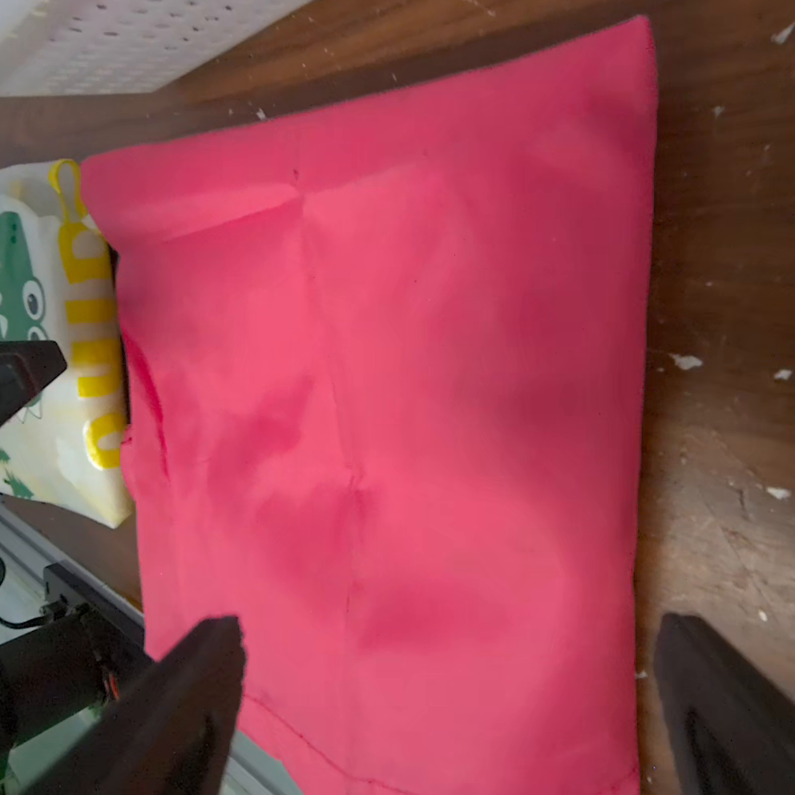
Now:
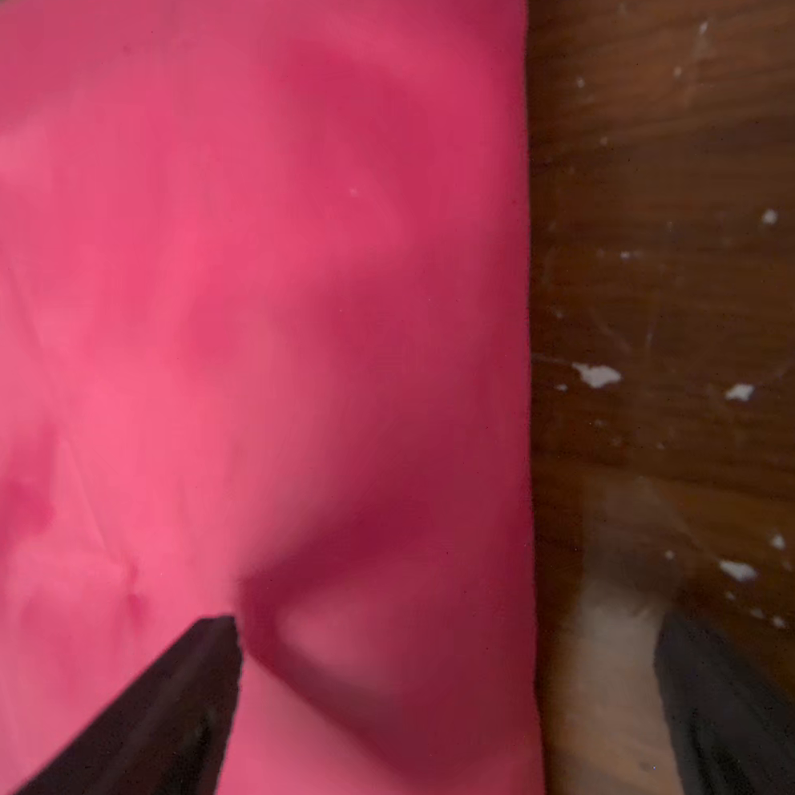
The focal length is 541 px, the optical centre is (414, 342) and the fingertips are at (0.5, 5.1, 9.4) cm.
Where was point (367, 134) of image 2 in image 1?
[555, 208]
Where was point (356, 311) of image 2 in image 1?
[544, 310]
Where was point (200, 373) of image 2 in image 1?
[439, 344]
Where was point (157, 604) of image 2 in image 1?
[378, 495]
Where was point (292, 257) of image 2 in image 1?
[511, 275]
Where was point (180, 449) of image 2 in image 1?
[407, 395]
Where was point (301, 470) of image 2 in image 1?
[493, 408]
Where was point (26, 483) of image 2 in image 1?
[275, 418]
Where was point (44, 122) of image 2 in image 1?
[356, 187]
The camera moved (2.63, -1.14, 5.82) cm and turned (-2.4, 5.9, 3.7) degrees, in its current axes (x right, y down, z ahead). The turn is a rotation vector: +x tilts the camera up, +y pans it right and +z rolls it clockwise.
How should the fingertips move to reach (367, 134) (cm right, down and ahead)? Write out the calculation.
Match in image 1: (555, 208)
Lens distortion: small
Without the rotation = (555, 208) rotated by (2.4, -5.9, -3.7) degrees = (489, 180)
Parallax in x = 489 - 367 = 122 px
Pixels from centre = 489 - 414 = 75 px
Depth = (focal length * move right - pixels from centre * move ahead) / parallax = (541 * 2.63 - 75 * 5.82) / 122 = (1422.83 - 436.5) / 122 = 986.33 / 122 = 8.1 cm
Right of the camera ~ -0.7 cm
Down from the camera ~ -2.9 cm
From the fingertips = (right, down, depth) - fingertips = (-0.7, -2.9, 8.1) - (0.5, 5.1, 9.4) = (-1.2, -8.0, -1.3) cm
Would the fingertips close on that exact spot? no
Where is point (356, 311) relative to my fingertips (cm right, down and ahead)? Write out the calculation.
Match in image 1: (544, 310)
Lens distortion: small
Without the rotation = (544, 310) rotated by (2.4, -5.9, -3.7) degrees = (484, 282)
Parallax in x = 484 - 356 = 128 px
Pixels from centre = 484 - 414 = 70 px
Depth = (focal length * move right - pixels from centre * move ahead) / parallax = (541 * 2.63 - 70 * 5.82) / 128 = (1422.83 - 407.4) / 128 = 1015.43 / 128 = 7.9 cm
Right of the camera = (x - centre x) * depth / focal length = (356 - 414) * 7.9 / 541 = -0.8 cm
Down from the camera = (y - centre y) * depth / focal length = (311 - 342) * 7.9 / 541 = -0.5 cm
From the fingertips = (right, down, depth) - fingertips = (-0.8, -0.5, 7.9) - (0.5, 5.1, 9.4) = (-1.3, -5.6, -1.5) cm
Would the fingertips close on that exact spot? no
